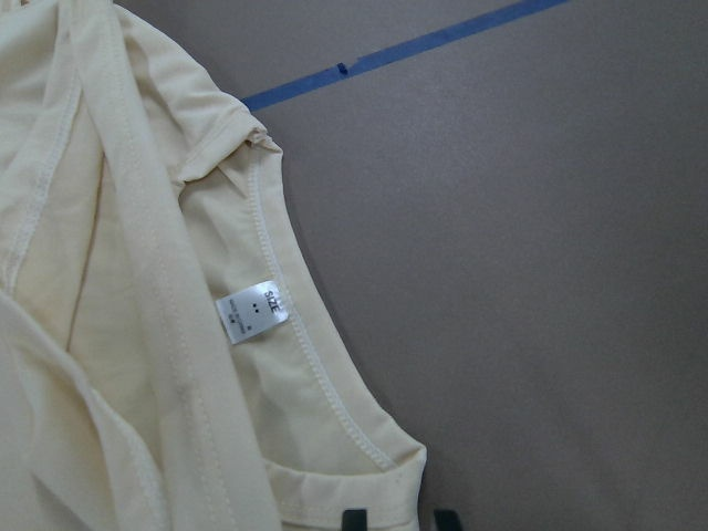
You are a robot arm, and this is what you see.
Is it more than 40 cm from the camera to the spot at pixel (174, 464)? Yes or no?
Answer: no
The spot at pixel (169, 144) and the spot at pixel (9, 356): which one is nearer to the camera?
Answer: the spot at pixel (9, 356)
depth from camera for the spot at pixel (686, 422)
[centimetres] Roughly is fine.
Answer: 19 cm
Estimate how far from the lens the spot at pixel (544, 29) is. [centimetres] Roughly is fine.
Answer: 26 cm
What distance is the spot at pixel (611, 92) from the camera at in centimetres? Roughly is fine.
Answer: 24 cm
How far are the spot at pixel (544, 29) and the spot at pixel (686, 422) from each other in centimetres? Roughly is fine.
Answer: 19 cm
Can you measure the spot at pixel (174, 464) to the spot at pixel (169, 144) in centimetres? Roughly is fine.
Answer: 15 cm
